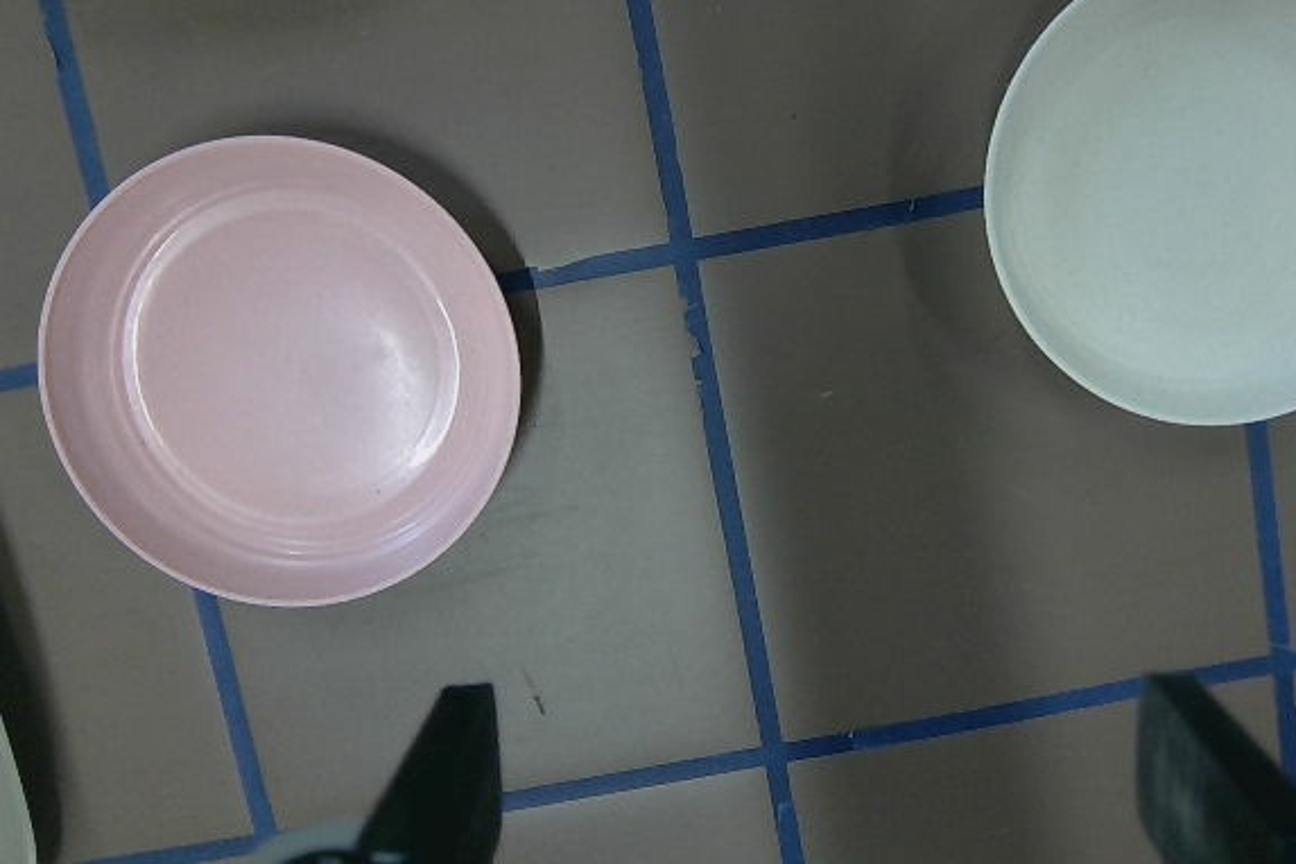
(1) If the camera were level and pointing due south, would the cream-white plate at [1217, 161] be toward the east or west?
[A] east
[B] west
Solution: [B]
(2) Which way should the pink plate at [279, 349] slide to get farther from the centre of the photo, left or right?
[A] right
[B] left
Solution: [B]
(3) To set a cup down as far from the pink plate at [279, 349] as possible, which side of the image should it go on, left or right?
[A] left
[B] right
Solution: [B]
